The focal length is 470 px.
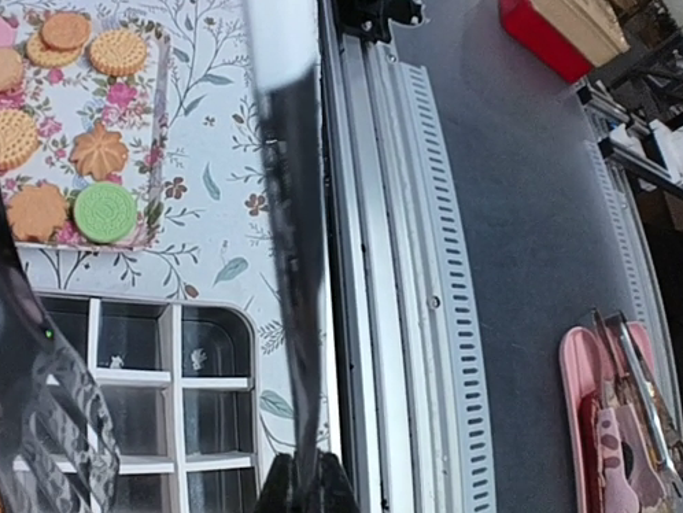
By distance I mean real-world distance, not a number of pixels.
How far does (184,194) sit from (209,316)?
10.2cm

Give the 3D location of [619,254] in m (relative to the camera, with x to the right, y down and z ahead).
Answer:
(0.402, 0.001, 0.597)

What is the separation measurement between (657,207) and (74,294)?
2.579 m

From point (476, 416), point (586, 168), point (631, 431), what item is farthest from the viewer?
point (586, 168)

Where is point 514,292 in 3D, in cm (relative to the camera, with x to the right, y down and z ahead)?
(17.6, 3.8, 45.2)

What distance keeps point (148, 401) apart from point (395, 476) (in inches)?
7.38

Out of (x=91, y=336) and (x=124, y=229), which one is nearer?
(x=91, y=336)

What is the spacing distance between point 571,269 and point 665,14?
16.666ft

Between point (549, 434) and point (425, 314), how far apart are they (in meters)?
0.189

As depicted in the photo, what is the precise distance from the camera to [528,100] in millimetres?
615

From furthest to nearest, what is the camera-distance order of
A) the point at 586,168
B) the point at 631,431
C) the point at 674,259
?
the point at 674,259 > the point at 586,168 > the point at 631,431

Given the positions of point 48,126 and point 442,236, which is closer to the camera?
point 48,126

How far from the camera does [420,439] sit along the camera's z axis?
1.133 ft

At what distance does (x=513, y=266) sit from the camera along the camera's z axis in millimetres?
465

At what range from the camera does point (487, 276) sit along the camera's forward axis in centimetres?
44.1

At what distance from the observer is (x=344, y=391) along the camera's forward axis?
344 millimetres

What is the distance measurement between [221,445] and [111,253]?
144 millimetres

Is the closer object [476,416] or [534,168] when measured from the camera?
[476,416]

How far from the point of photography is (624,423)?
43.0 centimetres

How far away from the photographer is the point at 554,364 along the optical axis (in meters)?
0.450

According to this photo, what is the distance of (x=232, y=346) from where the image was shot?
0.294m

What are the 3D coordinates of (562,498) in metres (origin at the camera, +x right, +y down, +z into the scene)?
(0.227, 0.245, 0.397)

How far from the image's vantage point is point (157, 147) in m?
0.316
